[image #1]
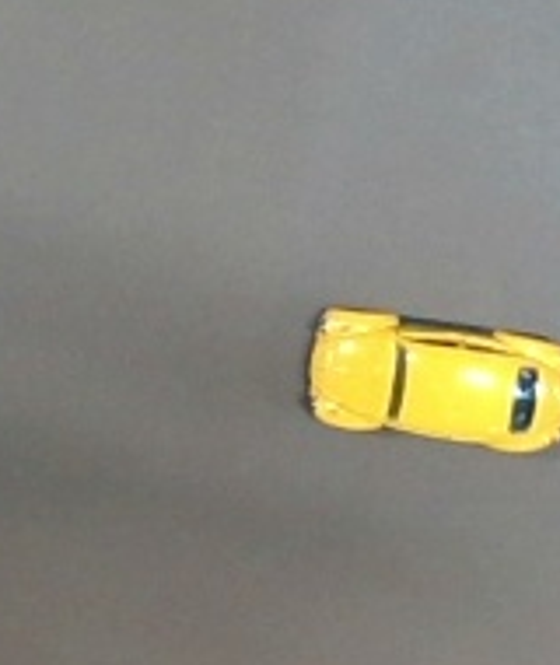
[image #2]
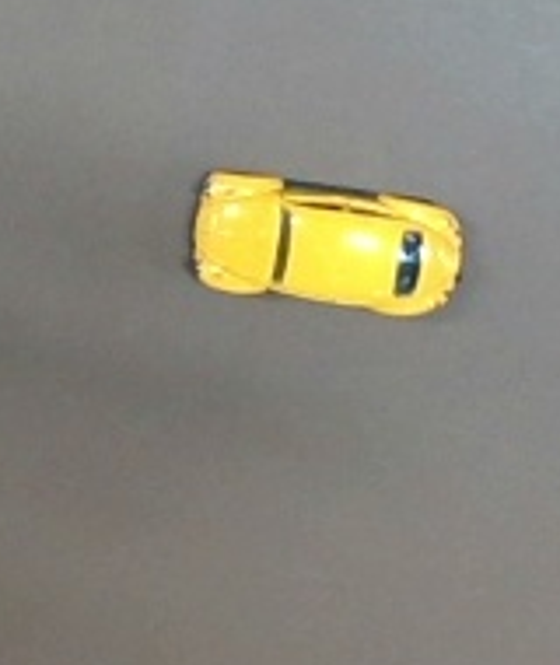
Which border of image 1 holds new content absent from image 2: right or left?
left
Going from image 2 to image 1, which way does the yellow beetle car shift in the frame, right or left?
right
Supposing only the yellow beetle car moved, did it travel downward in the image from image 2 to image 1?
yes
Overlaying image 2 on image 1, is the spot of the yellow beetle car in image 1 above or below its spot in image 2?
below
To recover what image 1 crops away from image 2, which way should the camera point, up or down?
down
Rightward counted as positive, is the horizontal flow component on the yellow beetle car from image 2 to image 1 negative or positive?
positive
